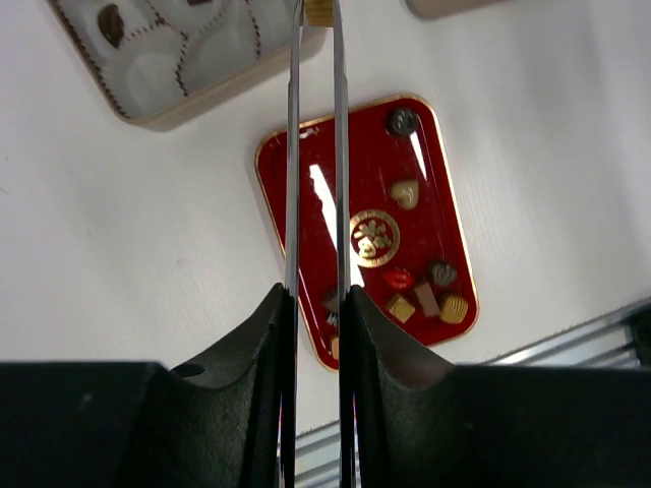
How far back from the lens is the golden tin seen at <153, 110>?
The camera is 0.324 m from the golden tin seen at <153, 110>.
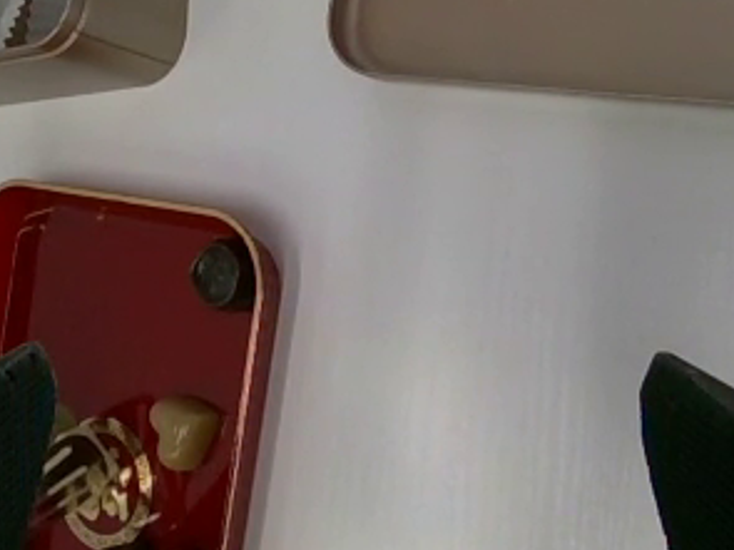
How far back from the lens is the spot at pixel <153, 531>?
The camera is 0.391 m from the spot at pixel <153, 531>.
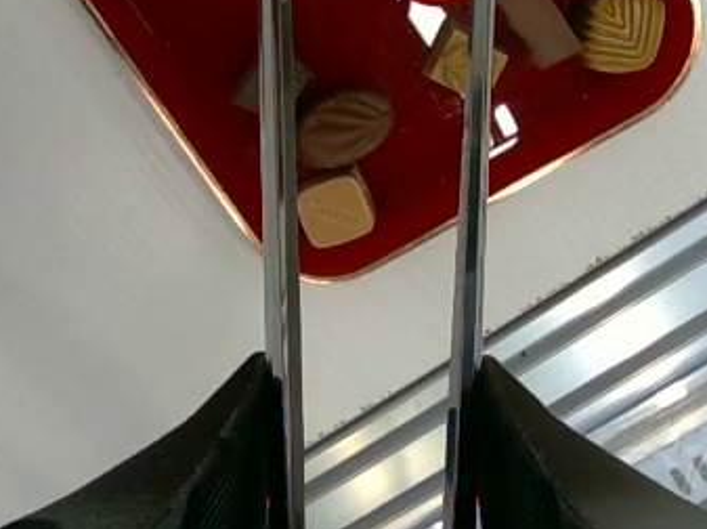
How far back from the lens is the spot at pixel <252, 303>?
The camera is 0.317 m from the spot at pixel <252, 303>.
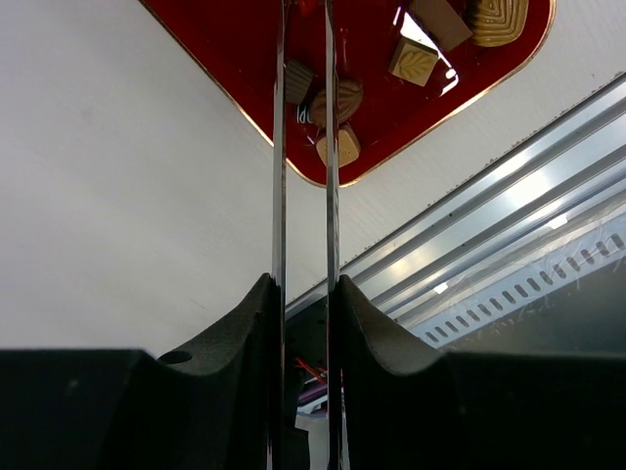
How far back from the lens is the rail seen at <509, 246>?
The camera is 0.294 m from the rail seen at <509, 246>.
